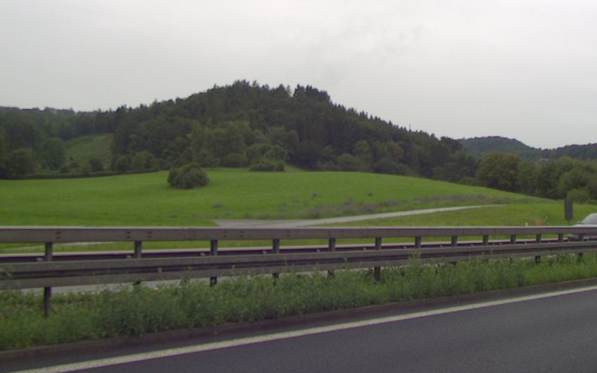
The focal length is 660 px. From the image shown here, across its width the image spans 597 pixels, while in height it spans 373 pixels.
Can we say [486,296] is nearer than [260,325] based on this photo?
No

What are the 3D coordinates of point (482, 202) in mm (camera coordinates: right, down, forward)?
(18437, 1551, 66152)

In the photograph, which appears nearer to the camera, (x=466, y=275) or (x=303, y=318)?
(x=303, y=318)

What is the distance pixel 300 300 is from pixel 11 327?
402cm

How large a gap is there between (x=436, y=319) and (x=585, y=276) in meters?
8.59

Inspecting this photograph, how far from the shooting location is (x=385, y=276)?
41.9 feet

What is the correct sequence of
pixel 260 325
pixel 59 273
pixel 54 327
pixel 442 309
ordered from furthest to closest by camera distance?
1. pixel 442 309
2. pixel 260 325
3. pixel 59 273
4. pixel 54 327

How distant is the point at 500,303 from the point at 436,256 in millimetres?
2489

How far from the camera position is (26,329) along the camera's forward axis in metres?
7.27

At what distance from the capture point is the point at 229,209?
6077cm

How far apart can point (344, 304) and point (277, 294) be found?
141 centimetres

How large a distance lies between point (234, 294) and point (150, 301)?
1.74 meters

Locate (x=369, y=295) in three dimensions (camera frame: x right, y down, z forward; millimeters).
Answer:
(1190, 1773, 11074)

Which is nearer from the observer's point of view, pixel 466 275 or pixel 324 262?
pixel 324 262

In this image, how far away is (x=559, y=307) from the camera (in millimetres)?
10991

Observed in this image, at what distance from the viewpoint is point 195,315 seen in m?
8.65

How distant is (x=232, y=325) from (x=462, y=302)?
4.75 m

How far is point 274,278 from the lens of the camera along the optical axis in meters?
10.8

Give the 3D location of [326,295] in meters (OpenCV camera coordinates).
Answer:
(0.46, 1.64, 10.29)

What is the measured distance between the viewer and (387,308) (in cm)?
1106

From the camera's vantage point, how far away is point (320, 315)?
10.1 metres

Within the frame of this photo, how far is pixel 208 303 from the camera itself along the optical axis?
351 inches

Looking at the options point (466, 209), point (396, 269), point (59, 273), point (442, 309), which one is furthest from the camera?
point (466, 209)
